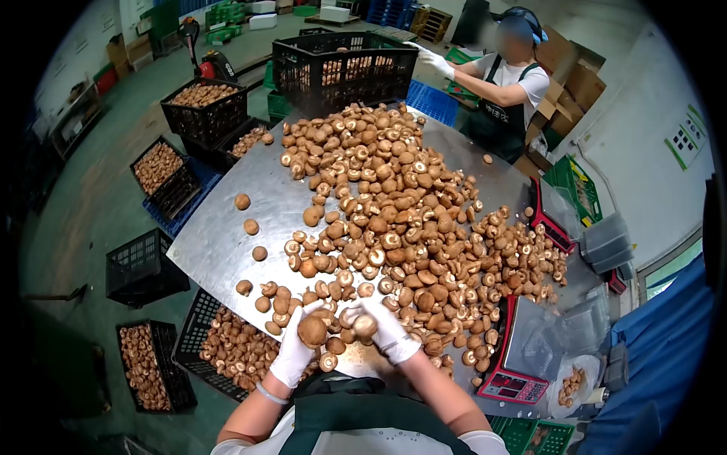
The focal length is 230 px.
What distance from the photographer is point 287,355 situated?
36.1 cm

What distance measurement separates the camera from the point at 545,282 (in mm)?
752

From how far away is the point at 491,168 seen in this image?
96.6 centimetres

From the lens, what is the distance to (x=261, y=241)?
60.9 cm

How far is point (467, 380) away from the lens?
0.53m

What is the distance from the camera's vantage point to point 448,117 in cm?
241.6

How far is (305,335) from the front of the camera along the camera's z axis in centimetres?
38.1

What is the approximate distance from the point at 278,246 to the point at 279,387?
37.7cm

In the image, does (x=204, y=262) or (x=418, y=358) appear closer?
(x=418, y=358)

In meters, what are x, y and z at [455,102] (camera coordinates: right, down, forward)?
(1.253, -1.789, 2.676)

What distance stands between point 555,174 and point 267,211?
6.782 ft

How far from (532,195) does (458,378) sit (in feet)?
2.89

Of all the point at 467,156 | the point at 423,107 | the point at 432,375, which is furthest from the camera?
the point at 423,107

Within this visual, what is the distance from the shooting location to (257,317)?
1.669 ft

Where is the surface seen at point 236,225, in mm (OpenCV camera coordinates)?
(-375, -24, 613)

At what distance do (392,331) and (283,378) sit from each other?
22.2 cm

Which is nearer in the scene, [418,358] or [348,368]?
[418,358]

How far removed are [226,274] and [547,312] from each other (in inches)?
37.74

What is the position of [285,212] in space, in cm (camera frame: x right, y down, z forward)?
(-23.4, -6.0, 66.5)

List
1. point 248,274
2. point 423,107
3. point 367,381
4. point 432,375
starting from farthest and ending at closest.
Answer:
point 423,107, point 248,274, point 367,381, point 432,375

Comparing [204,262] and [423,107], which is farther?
[423,107]

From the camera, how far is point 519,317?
52.8 centimetres

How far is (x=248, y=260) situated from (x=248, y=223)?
0.336ft
